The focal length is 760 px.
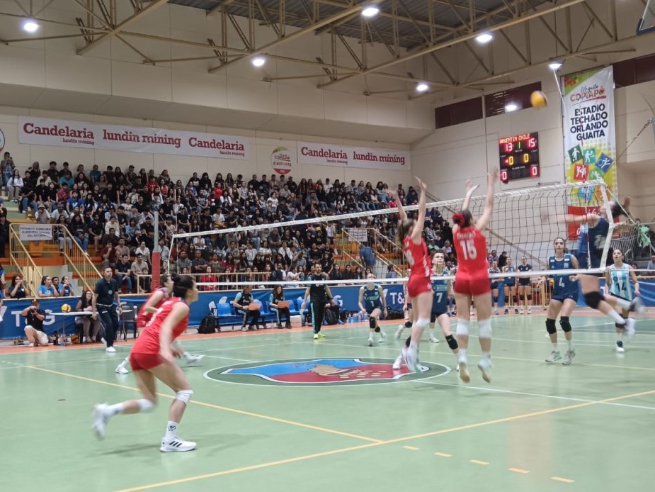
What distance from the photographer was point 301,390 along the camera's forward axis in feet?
33.1

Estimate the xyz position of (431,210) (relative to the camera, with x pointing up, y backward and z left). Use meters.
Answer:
(1.66, -35.18, -4.84)

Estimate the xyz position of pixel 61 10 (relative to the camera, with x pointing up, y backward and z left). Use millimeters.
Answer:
(8503, -27511, 9587)

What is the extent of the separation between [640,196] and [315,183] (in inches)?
558

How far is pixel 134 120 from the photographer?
31.0 meters

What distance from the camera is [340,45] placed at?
34.0 meters

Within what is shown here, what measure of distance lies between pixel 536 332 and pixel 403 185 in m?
20.8

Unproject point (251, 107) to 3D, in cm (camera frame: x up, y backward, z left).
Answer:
(579, -3176, 320)

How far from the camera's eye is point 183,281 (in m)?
6.83

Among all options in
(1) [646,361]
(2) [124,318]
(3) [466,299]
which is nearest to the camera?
(3) [466,299]

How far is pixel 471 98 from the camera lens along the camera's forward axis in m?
36.2

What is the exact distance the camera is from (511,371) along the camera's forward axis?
37.8 feet

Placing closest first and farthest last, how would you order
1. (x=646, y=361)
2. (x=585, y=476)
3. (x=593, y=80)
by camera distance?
(x=585, y=476), (x=646, y=361), (x=593, y=80)

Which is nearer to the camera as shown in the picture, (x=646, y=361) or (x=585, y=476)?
(x=585, y=476)

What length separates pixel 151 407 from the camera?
6795mm

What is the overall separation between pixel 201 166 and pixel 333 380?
2305cm

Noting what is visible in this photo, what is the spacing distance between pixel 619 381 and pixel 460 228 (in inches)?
125

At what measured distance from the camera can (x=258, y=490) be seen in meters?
5.30

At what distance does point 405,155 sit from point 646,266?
615 inches

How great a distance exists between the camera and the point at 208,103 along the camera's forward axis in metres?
30.7

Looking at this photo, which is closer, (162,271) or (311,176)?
(162,271)

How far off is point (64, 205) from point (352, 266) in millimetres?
10470

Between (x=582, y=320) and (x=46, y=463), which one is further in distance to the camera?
(x=582, y=320)
